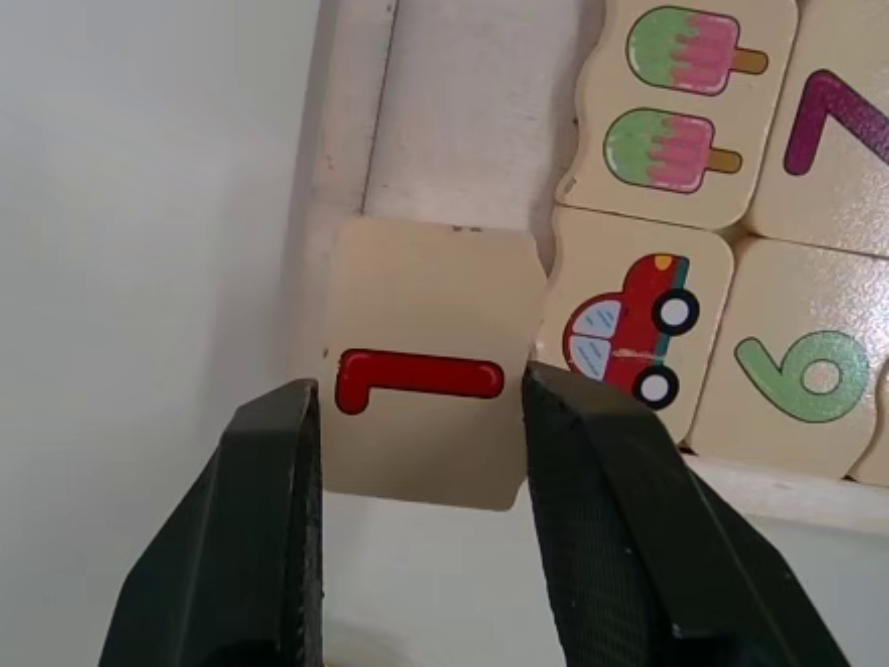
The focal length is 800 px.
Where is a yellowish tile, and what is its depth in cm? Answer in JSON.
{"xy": [678, 85], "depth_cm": 11.2}
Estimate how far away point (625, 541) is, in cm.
6.5
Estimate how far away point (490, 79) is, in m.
0.11
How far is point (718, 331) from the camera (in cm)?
11.9
